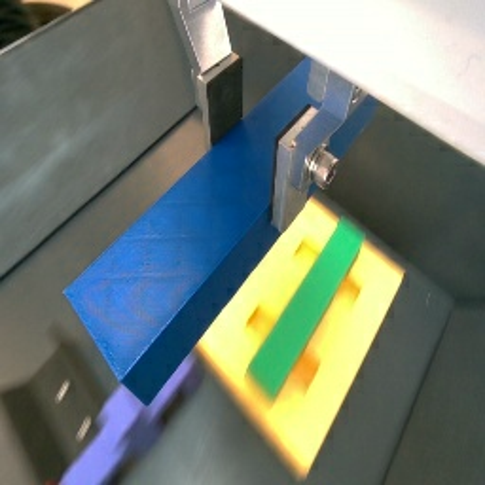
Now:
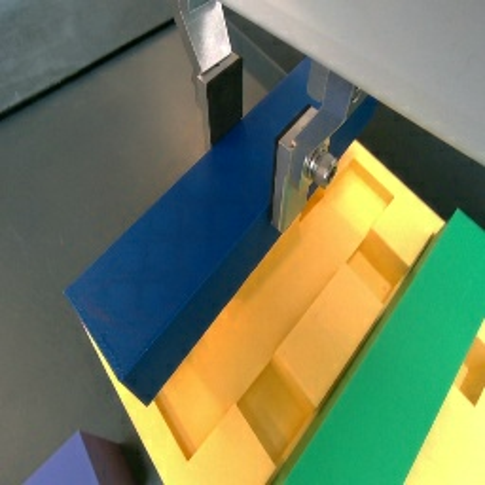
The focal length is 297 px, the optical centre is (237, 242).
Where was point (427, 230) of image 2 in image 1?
[332, 232]
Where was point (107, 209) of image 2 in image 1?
hidden
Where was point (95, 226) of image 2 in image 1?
hidden
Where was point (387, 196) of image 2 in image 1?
[313, 217]
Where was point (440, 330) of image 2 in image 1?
[328, 277]
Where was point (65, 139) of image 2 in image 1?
[128, 209]
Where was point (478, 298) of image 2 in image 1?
[346, 260]
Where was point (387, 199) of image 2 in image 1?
[313, 218]
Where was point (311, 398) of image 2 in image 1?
[276, 318]
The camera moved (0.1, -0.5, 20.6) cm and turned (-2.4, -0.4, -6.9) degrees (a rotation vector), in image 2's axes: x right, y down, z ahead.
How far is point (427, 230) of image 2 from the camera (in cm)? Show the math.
In image 1: (332, 232)
Lens distortion: small
With the camera's turn undone = (332, 232) rotated by (2.4, 0.4, 6.9) degrees = (336, 231)
Disparity in x = 336 − 427 = -91 px
Pixels from centre = 336 − 237 = 99 px
Depth = (focal length × move right − pixels from centre × move ahead) / disparity = (297 × 0.1 − 99 × 20.6) / (-91) = (29.7 − 2039.4) / (-91) = -2009.7 / (-91) = 22.1 cm
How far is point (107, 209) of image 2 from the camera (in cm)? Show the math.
In image 1: hidden, so can't triangulate
Depth ≈ 27.3 cm
